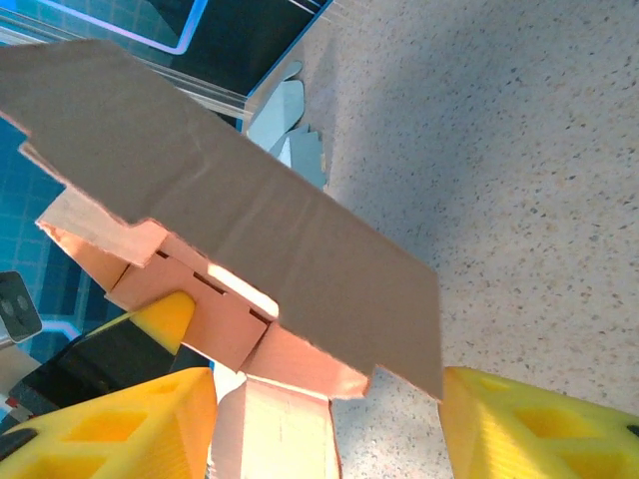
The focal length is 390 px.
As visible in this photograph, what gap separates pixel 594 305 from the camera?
20.9cm

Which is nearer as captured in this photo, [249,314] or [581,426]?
[581,426]

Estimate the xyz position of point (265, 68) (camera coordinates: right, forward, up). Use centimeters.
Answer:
(-10.9, 75.6, 34.1)

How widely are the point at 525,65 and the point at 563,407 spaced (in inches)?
10.55

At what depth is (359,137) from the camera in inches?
16.90

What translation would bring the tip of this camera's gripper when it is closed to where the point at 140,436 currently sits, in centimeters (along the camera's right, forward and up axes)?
(-3.0, -3.1, 0.4)

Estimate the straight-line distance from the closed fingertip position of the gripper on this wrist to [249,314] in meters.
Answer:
0.171

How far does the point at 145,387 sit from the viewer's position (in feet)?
0.261

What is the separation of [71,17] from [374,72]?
1.879 ft

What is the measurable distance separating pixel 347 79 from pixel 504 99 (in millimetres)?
238

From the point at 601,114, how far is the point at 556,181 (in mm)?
42

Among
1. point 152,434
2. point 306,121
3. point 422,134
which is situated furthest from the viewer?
point 306,121

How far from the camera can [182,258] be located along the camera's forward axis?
0.803ft

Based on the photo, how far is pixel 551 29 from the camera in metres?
0.254

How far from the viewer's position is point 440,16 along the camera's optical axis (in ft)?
1.141

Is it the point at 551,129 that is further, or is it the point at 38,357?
the point at 38,357

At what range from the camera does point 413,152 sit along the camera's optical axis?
35.1 centimetres

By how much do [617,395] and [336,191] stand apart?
1.054ft

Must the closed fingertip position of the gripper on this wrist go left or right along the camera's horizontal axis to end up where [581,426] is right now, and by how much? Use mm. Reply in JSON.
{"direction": "right", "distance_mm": 42}

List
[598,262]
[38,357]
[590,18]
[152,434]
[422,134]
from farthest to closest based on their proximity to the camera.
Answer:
[38,357] > [422,134] > [590,18] > [598,262] > [152,434]

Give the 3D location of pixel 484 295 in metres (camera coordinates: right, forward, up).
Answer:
(0.112, 0.266, -0.036)

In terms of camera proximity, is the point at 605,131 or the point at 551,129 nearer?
the point at 605,131

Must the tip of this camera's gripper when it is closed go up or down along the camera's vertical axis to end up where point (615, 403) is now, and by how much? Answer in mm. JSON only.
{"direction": "down", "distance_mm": 46}

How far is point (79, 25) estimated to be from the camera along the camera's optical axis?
0.675 meters

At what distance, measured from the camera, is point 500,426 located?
0.208ft

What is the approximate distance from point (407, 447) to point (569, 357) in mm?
148

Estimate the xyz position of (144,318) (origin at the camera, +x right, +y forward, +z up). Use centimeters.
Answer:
(-10.4, 22.9, -4.4)
